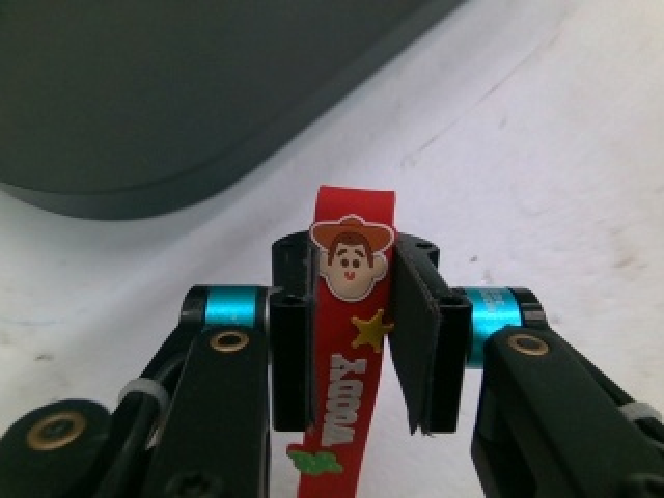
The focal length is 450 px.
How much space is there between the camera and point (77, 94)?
0.555 ft

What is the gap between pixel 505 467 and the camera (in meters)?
0.070

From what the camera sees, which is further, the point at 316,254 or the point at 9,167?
the point at 9,167

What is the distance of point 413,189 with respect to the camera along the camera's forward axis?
18.3cm

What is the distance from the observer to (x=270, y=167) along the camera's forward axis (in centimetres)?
17.6

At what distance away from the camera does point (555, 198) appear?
0.192 m

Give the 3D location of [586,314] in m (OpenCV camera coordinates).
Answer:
(0.099, 0.026, 0.181)

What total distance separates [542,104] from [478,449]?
0.567 feet

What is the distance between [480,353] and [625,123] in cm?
18.2

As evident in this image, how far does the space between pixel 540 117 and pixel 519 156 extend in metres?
0.023

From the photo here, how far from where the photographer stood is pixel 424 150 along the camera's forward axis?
188 millimetres

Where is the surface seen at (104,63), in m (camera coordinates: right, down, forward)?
(-0.091, -0.074, 0.174)

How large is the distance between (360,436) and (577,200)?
14.6 cm

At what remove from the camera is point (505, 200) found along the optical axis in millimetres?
188

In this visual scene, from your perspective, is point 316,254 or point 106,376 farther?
point 106,376

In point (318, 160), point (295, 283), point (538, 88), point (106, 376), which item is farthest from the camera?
point (538, 88)

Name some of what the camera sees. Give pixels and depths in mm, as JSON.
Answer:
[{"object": "red strap", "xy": [351, 347], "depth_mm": 93}]

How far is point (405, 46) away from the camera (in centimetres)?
19.5
